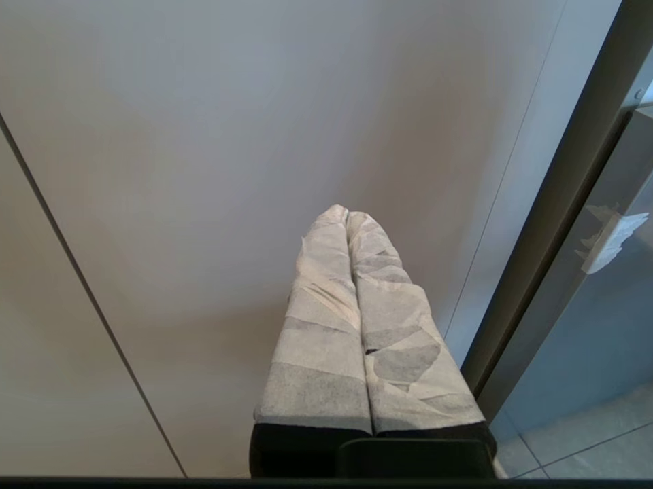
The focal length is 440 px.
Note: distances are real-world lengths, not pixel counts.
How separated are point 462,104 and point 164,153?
0.276m

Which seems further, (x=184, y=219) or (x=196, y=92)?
(x=184, y=219)

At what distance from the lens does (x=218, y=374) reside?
1.893 feet

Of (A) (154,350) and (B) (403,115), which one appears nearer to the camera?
(B) (403,115)

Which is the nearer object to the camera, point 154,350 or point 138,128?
point 138,128

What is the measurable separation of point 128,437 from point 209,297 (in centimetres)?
29.4

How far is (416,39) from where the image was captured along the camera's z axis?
36.4cm

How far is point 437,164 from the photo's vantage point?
0.468 metres

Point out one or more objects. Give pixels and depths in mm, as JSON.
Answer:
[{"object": "beige cabinet door", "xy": [178, 169], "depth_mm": 363}]

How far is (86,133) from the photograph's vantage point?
31.7 cm

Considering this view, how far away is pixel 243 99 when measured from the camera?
344 millimetres

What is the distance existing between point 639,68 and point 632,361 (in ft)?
2.252

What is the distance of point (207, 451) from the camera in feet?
2.336

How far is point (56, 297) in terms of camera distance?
0.405 metres

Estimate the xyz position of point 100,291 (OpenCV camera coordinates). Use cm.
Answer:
(-22.0, 4.6, 41.9)

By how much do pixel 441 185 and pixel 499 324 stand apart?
377 millimetres

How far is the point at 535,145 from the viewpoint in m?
0.507

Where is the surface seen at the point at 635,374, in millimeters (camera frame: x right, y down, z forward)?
(677, 287, 994)
